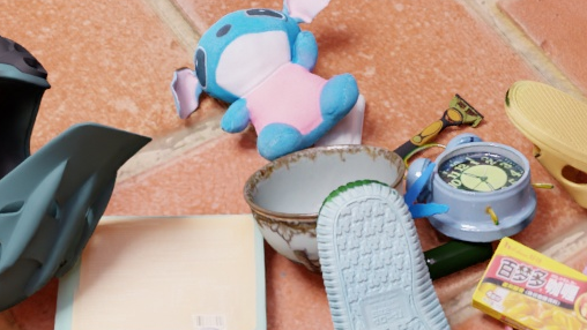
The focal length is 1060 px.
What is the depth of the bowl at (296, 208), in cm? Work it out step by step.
Edges: (275, 250), (384, 148)
Physical span ≈ 14.8 cm
Span in pixels = sqrt((384 - 275)^2 + (250 - 148)^2) = 149 px
Distance = focal length * physical span / span in pixels = 1060 * 14.8 / 149 = 105.3 cm
